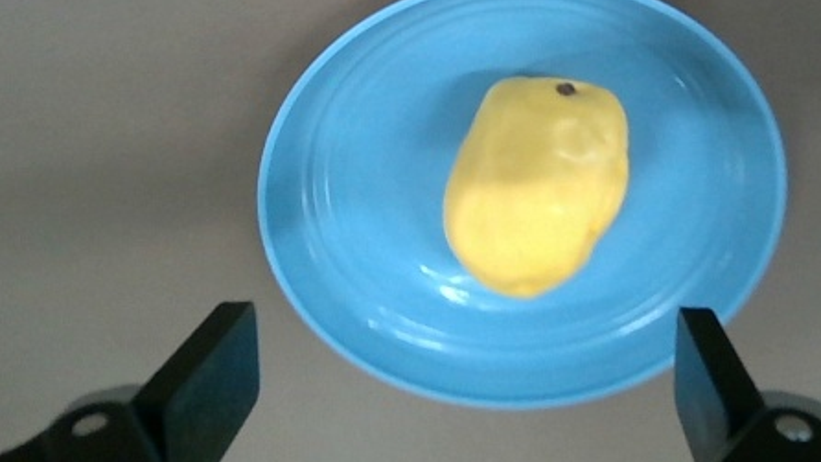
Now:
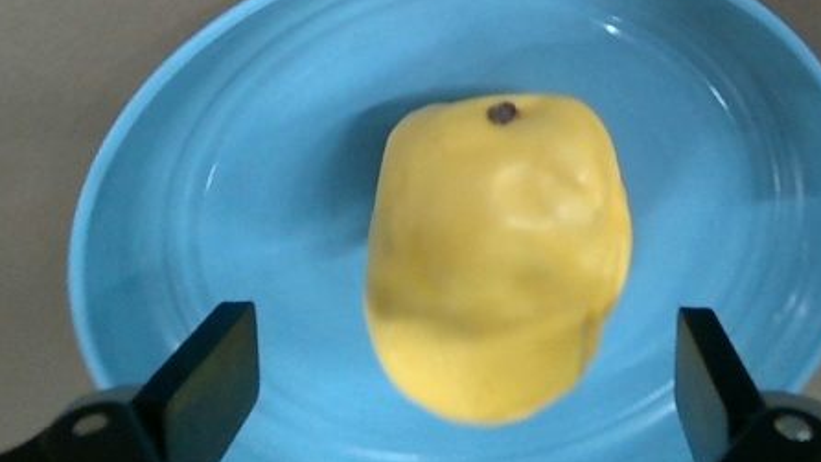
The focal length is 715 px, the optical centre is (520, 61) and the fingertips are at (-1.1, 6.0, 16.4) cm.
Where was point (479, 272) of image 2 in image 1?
[534, 181]
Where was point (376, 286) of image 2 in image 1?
[461, 183]
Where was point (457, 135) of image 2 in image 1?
[537, 96]
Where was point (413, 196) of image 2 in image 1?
[502, 127]
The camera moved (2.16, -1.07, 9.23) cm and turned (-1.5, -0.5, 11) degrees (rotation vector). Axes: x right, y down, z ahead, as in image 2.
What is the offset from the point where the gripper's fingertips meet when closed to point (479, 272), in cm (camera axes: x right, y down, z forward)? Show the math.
Match in image 1: (534, 181)
Lens distortion: small
Without the rotation = (534, 181) rotated by (1.5, 0.5, -11) degrees = (561, 157)
Parallax in y = 157 - 272 = -115 px
Pixels from centre = 157 - 61 = 96 px
Depth = (focal length * move down - pixels from centre * move ahead) / parallax = (715 * (-1.07) - 96 * 9.23) / (-115) = (-765.05 - 886.08) / (-115) = -1651.13 / (-115) = 14.4 cm
Right of the camera = (x - centre x) * depth / focal length = (479 - 520) * 14.4 / 715 = -0.8 cm
Down from the camera = (y - centre y) * depth / focal length = (272 - 61) * 14.4 / 715 = 4.2 cm
Offset = (right, down, depth) - fingertips = (-0.8, 4.2, 14.4) - (-1.1, 6.0, 16.4) = (0.3, -1.8, -2.0) cm
Between the fingers? no
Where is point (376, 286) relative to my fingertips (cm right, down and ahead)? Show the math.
Match in image 1: (461, 183)
Lens distortion: small
Without the rotation = (461, 183) rotated by (1.5, 0.5, -11) degrees = (490, 172)
Parallax in x = 490 - 376 = 114 px
Pixels from centre = 490 - 520 = -30 px
Depth = (focal length * move right - pixels from centre * move ahead) / parallax = (715 * 2.16 - (-30) * 9.23) / 114 = (1544.4 - (-276.9)) / 114 = 1821.3 / 114 = 16.0 cm
Right of the camera = (x - centre x) * depth / focal length = (376 - 520) * 16.0 / 715 = -3.2 cm
Down from the camera = (y - centre y) * depth / focal length = (286 - 61) * 16.0 / 715 = 5.0 cm
Offset = (right, down, depth) - fingertips = (-3.2, 5.0, 16.0) - (-1.1, 6.0, 16.4) = (-2.1, -1.0, -0.4) cm
Between the fingers? maybe
